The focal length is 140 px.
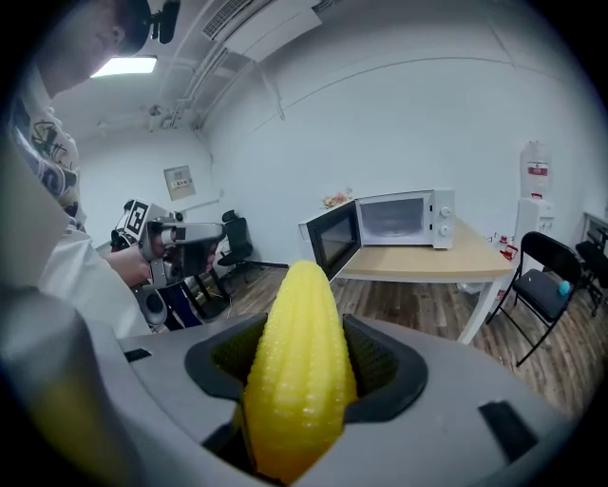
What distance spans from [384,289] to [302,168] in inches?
62.44

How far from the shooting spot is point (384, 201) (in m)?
0.56

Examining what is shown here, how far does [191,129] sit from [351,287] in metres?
3.75

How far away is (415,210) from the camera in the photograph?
524 millimetres

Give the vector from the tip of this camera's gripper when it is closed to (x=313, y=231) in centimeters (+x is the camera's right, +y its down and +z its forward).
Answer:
(3.4, -9.0, 32.6)

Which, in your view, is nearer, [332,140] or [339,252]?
[339,252]

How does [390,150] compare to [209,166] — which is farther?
[209,166]

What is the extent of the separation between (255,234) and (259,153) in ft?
4.21

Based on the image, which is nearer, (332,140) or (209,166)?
(332,140)

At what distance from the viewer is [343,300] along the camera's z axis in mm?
1379

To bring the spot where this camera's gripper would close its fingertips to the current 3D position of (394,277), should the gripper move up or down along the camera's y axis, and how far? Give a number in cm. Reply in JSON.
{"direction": "down", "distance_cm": 7.4}

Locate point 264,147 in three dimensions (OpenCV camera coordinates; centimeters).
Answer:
(-53.0, -125.1, 163.2)

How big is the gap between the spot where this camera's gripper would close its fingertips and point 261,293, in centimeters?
199.0

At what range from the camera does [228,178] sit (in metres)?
2.17

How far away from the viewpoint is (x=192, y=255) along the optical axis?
0.20 m

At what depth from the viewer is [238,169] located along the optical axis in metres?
1.98

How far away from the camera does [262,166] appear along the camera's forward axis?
5.789 feet

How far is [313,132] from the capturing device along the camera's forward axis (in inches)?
50.95

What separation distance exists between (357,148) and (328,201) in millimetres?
810

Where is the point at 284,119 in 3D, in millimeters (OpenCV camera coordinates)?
(-241, -1453, 1358)

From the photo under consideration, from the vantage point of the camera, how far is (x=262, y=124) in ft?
4.92

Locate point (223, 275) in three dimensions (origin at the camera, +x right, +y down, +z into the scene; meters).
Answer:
(-1.557, 0.605, 2.496)

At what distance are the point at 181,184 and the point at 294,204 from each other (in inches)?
78.89

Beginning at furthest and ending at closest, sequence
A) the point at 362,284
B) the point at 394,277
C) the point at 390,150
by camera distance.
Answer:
the point at 362,284
the point at 390,150
the point at 394,277

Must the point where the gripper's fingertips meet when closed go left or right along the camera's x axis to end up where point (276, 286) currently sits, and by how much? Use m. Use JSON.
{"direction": "left", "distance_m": 0.396}

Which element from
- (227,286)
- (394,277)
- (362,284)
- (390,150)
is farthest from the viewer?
(227,286)

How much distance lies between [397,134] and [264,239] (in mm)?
2208
